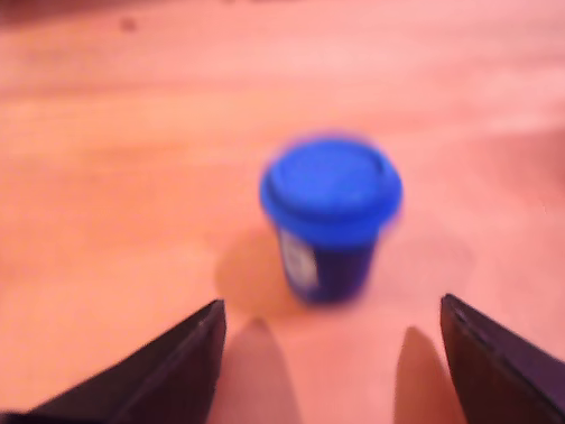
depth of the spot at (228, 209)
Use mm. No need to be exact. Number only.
178
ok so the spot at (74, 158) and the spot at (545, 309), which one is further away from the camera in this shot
spot at (74, 158)
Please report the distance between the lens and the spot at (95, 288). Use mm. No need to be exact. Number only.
156
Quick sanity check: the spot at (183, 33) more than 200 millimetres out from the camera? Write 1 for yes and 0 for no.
1
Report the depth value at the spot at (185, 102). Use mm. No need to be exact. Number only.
229
